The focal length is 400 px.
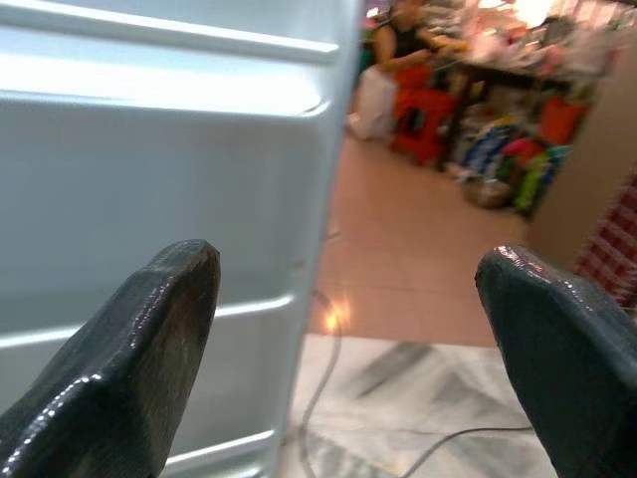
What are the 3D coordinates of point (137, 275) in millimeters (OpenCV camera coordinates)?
(-33, 8, 75)

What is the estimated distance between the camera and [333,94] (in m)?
0.30

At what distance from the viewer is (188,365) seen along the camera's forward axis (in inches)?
3.19

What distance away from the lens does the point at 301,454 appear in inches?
35.30

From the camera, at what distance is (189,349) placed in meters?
0.08

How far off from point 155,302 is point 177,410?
0.080 feet

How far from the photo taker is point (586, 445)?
0.07m

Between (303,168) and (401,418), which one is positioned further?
(401,418)

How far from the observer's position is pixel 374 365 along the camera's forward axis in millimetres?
1140

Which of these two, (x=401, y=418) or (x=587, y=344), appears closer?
(x=587, y=344)

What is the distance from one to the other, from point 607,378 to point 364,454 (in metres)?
0.98

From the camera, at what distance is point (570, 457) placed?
7.1cm

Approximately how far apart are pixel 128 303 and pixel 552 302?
0.07 m

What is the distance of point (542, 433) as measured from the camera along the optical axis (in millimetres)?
77

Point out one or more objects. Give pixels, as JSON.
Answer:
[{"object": "person", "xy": [404, 39]}]

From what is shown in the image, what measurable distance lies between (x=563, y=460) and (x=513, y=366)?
0.02 meters

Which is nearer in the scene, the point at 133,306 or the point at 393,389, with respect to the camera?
the point at 133,306

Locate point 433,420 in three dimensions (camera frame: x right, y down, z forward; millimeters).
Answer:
(299, 472, 1010)
